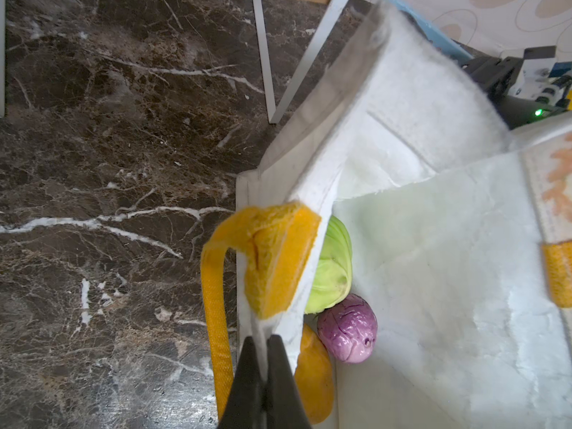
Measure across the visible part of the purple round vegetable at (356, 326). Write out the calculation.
Physical size ~ 5.7 cm
Endpoints: (326, 347), (374, 315)
Size in pixels = sqrt((374 - 326)**2 + (347 - 315)**2) = 58 px
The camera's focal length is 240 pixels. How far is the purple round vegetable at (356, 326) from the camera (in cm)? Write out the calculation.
Depth = focal length * physical size / size in pixels = 240 * 5.7 / 58 = 23.6 cm
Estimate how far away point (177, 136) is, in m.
0.280
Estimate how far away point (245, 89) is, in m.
0.314
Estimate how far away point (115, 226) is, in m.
0.249
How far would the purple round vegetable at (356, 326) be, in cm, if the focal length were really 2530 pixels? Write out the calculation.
Depth = focal length * physical size / size in pixels = 2530 * 5.7 / 58 = 248.6 cm
